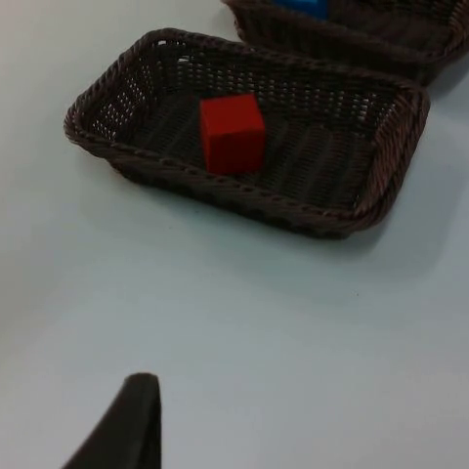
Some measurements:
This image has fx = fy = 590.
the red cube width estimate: 2 inches
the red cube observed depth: 20 inches
